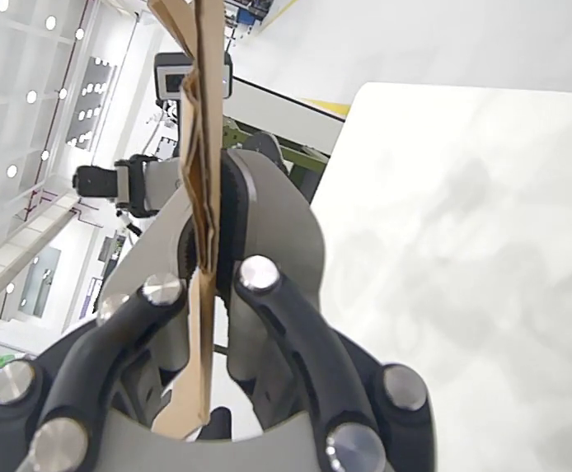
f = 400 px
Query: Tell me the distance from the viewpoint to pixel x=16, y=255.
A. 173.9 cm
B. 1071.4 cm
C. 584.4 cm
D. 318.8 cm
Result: C
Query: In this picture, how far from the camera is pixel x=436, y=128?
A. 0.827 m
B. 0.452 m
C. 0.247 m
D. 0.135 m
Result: B
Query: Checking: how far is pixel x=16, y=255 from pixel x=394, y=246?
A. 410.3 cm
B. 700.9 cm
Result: B
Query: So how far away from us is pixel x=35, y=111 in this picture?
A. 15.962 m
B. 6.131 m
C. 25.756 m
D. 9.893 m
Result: B
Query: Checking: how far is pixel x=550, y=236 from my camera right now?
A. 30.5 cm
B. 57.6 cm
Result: A
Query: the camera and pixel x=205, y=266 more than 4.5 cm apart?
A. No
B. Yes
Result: B
